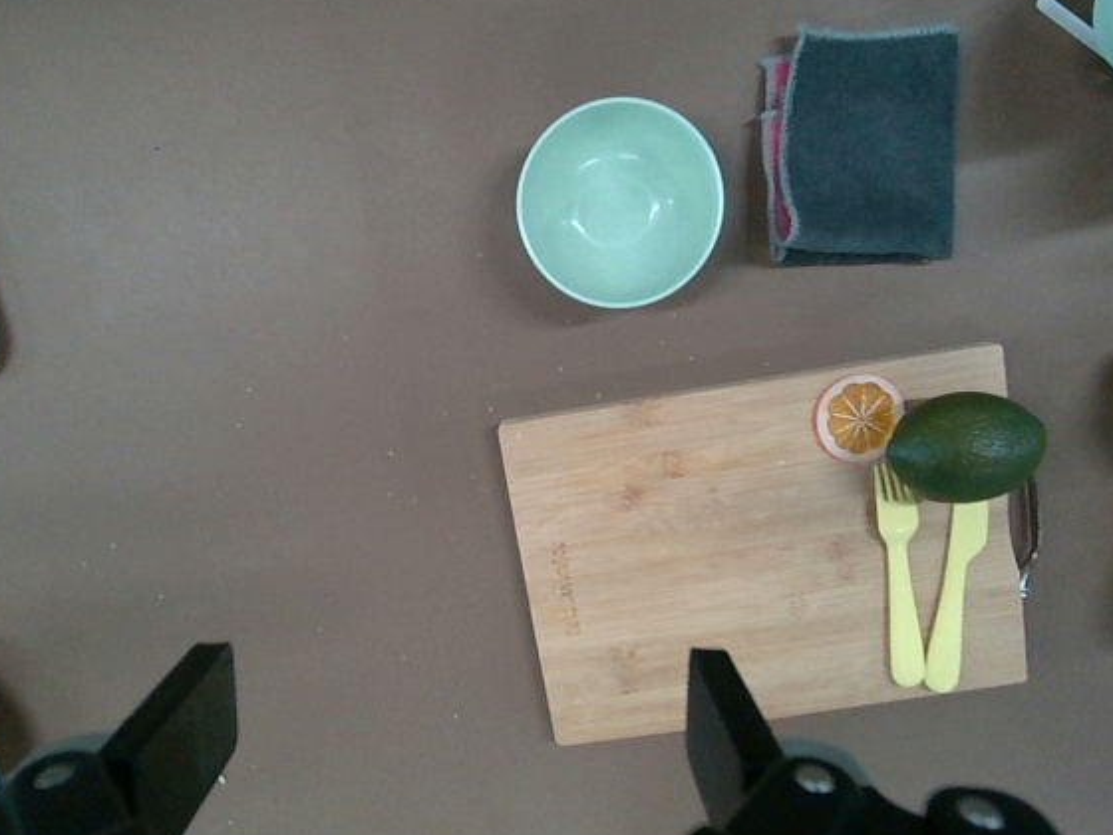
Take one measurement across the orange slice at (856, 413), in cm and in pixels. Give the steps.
Physical span ~ 5.7 cm
Edge pixels: (836, 458), (873, 377)
Span in the image = sqrt((873 - 836)**2 + (458 - 377)**2) = 89 px
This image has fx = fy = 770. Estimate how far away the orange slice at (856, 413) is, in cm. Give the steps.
Distance = focal length * physical span / span in the image = 770 * 5.7 / 89 = 49.3 cm
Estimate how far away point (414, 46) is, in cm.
49.0
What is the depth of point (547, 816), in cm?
57.2
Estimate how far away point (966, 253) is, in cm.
49.2
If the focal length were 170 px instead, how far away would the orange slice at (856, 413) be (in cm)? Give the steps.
Distance = focal length * physical span / span in the image = 170 * 5.7 / 89 = 10.9 cm
